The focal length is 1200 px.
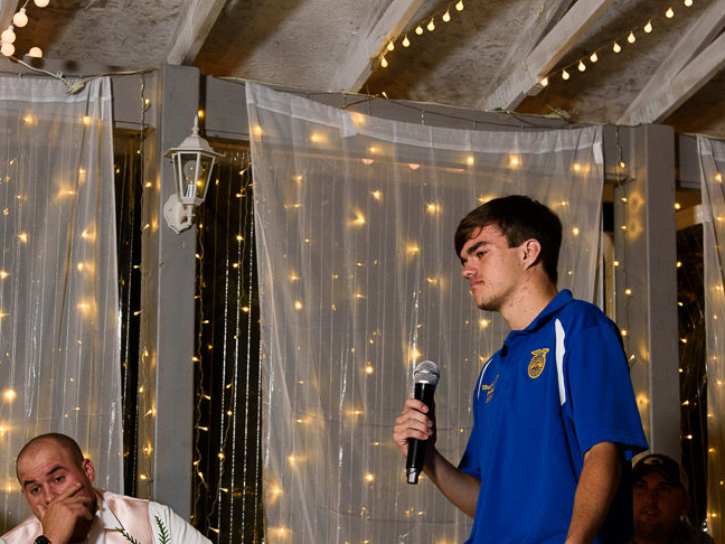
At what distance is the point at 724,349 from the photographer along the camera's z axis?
17.6ft

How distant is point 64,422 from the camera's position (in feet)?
14.1

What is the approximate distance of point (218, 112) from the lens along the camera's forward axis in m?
4.78

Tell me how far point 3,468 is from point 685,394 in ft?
11.1

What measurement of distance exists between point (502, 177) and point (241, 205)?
1.12 meters

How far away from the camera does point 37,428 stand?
4261 mm

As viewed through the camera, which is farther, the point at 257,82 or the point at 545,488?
the point at 257,82

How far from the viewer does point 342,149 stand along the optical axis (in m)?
4.95

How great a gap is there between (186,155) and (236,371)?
3.16 ft

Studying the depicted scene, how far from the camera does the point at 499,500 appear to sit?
90.2 inches

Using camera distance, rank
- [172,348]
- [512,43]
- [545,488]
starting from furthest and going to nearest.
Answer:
[512,43]
[172,348]
[545,488]

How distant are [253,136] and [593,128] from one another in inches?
62.4

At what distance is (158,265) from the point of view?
4523mm

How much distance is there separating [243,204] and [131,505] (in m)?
1.61

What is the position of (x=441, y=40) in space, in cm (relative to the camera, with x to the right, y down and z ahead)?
(33, -98, 519)

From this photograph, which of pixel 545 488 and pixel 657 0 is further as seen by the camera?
pixel 657 0

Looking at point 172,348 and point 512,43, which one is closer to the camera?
point 172,348

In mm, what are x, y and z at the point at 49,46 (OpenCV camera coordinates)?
(-1242, -897, 4710)

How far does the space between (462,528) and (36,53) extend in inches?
98.4

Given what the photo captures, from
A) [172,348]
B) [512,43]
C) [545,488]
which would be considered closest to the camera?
[545,488]

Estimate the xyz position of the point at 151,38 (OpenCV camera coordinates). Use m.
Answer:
(-0.85, -0.94, 4.79)

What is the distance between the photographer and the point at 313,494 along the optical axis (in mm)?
4589

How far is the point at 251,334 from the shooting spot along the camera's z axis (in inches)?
194
